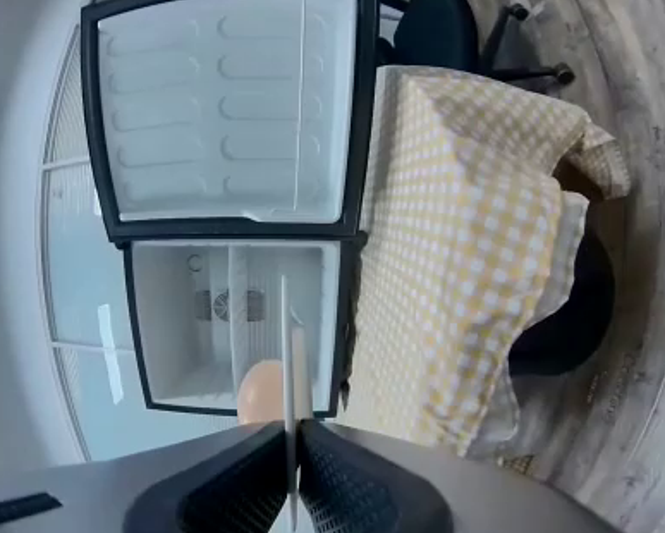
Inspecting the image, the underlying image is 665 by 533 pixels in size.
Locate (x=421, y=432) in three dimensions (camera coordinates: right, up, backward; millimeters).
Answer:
(100, -173, -241)

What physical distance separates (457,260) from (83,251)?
1.703 m

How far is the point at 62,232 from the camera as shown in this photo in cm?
103.1

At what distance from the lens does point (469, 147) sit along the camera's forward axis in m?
0.239

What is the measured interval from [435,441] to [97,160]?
0.611 metres

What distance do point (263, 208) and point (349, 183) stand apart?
0.137 m

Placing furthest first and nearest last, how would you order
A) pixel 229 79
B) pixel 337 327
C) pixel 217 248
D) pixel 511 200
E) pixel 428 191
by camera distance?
1. pixel 217 248
2. pixel 337 327
3. pixel 229 79
4. pixel 428 191
5. pixel 511 200

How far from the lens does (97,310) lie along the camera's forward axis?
42.81 inches

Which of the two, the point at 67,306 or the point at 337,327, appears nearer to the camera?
the point at 337,327

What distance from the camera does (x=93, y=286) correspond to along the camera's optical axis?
3.544 feet

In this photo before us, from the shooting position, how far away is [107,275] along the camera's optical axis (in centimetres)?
109.4

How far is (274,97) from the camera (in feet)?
1.105

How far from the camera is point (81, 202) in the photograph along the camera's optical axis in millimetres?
1046

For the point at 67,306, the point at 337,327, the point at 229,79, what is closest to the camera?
the point at 229,79

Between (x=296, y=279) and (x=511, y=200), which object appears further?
(x=296, y=279)

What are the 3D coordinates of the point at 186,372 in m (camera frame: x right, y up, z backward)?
(-0.394, -0.285, -0.599)

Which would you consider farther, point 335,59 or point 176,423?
point 176,423

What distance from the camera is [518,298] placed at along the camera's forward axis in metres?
0.200

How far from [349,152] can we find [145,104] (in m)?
0.319

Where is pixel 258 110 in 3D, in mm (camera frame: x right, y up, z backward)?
(-101, 230, -346)

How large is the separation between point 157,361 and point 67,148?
1545mm

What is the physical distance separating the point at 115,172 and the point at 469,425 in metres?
0.591

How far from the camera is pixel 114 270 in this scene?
110.1cm
